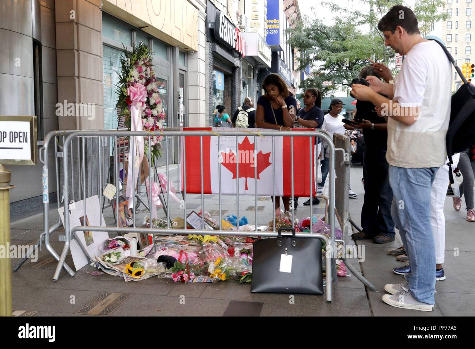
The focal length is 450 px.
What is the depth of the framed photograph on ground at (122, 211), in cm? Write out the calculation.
Edge pixels: (118, 196), (125, 227)
Real span ≈ 36.7 cm
Span in the image = √((125 - 118)² + (227 - 196)²) = 32 px
Depth = focal length · real span / span in the image = 450 · 36.7 / 32 = 516.1 cm
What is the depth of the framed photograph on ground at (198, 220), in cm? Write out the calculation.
Edge pixels: (192, 211), (210, 229)
Real span ≈ 30.2 cm
Span in the image = √((210 - 192)² + (229 - 211)²) = 25 px
Depth = focal length · real span / span in the image = 450 · 30.2 / 25 = 543.6 cm
